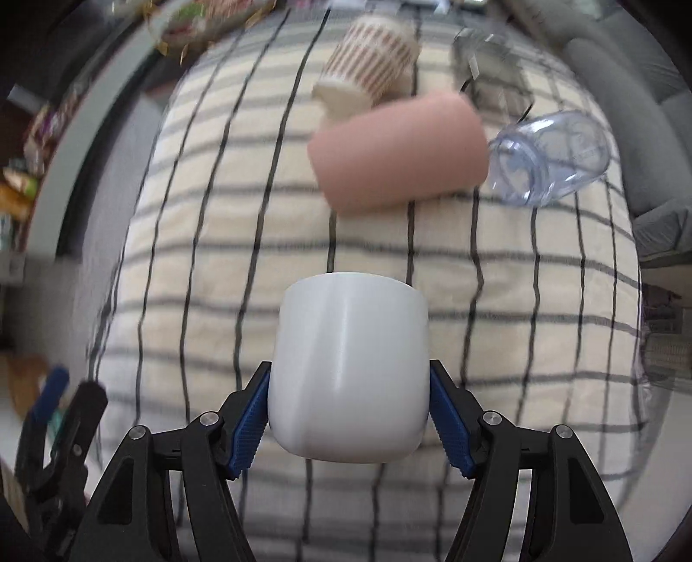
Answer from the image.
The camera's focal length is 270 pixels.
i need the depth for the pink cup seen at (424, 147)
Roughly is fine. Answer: approx. 0.13 m
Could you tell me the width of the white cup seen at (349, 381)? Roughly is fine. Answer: approx. 0.06 m
